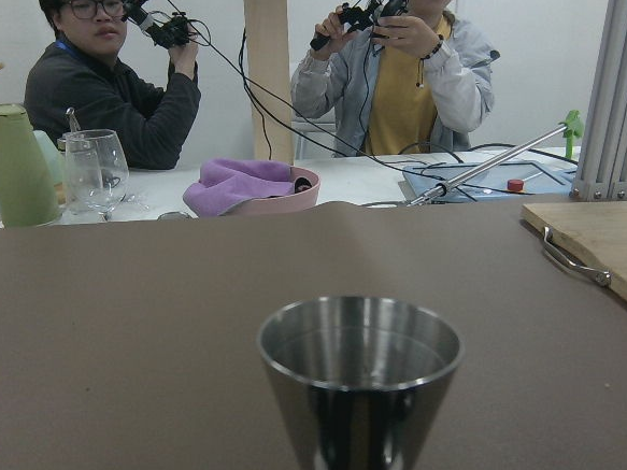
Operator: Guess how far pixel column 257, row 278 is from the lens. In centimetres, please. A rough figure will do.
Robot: 47
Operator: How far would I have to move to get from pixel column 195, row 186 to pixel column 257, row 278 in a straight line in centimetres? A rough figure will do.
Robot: 31
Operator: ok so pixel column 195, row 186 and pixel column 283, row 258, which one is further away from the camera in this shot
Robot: pixel column 195, row 186
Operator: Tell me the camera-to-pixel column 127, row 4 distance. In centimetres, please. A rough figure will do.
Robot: 116
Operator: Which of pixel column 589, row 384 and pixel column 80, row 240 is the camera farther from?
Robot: pixel column 80, row 240
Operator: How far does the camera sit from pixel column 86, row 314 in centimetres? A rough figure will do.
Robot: 41
